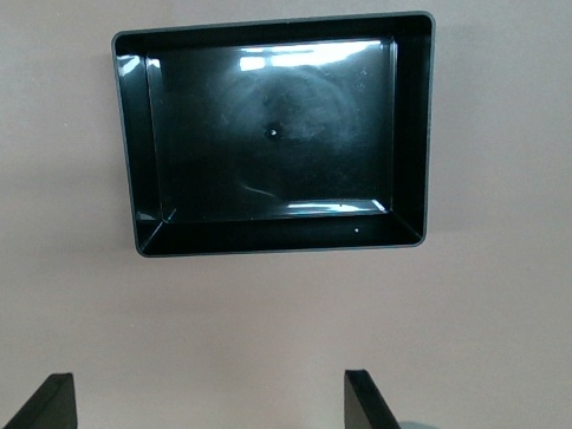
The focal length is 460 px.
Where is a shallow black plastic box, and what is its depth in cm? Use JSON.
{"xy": [278, 135], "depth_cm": 57.5}
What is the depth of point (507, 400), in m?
0.655
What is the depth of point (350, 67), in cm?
54.8
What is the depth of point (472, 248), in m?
0.598
